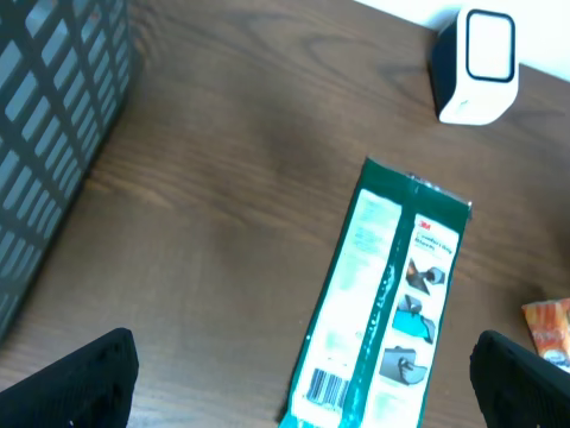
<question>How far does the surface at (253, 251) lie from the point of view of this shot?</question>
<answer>39.7 centimeters</answer>
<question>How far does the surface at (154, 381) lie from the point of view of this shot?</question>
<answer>34.6 centimeters</answer>
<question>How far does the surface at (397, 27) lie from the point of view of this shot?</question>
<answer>53.0 centimeters</answer>
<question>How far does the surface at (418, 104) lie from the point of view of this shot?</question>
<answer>49.8 centimeters</answer>
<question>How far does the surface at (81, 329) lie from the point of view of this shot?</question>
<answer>34.6 centimeters</answer>
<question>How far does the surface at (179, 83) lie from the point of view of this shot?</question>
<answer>43.7 centimeters</answer>
